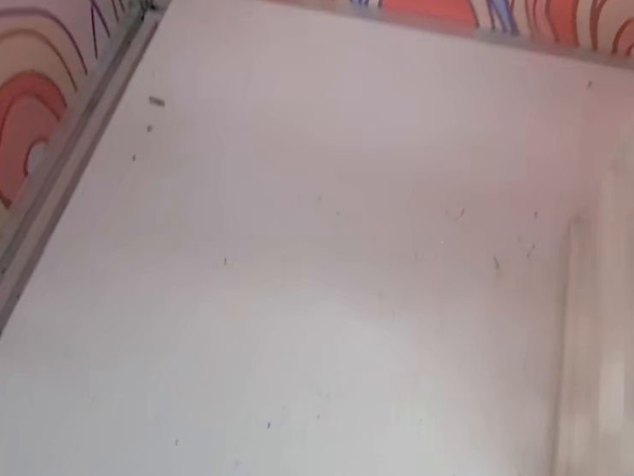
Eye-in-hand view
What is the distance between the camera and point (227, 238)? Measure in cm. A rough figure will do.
Approx. 42 centimeters.
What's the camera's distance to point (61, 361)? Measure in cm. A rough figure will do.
Approx. 39 centimeters.
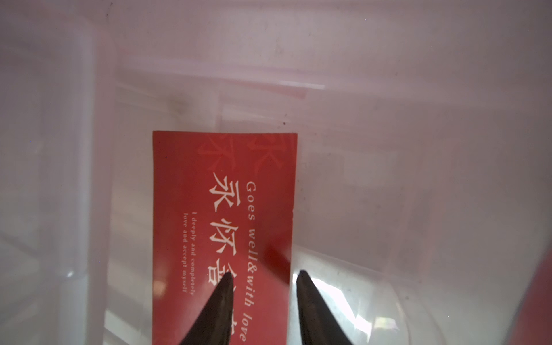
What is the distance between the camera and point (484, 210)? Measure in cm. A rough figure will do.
Approx. 9 centimeters.
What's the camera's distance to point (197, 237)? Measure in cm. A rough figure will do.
Approx. 11 centimeters.
